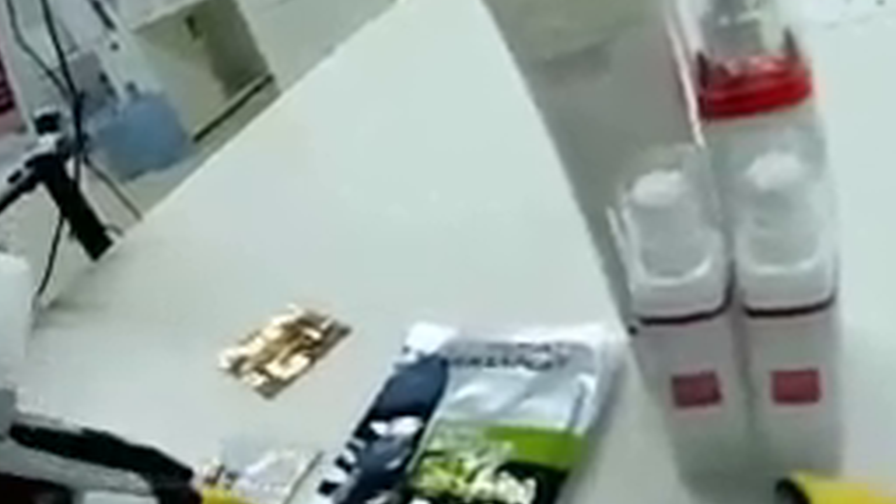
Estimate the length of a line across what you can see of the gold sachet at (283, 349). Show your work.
Actual size ≈ 6.7 cm
Endpoints: (240, 381), (330, 315)
Size in pixels = √((330 - 240)² + (381 - 315)²) = 112 px
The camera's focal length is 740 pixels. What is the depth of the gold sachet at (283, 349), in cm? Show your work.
Distance from the camera = focal length · actual size / size in pixels = 740 · 6.7 / 112 = 44.3 cm
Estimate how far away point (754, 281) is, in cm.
17.2
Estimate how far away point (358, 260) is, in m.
0.481
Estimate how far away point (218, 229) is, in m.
0.641
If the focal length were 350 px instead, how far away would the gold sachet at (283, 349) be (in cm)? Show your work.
Distance from the camera = focal length · actual size / size in pixels = 350 · 6.7 / 112 = 20.9 cm
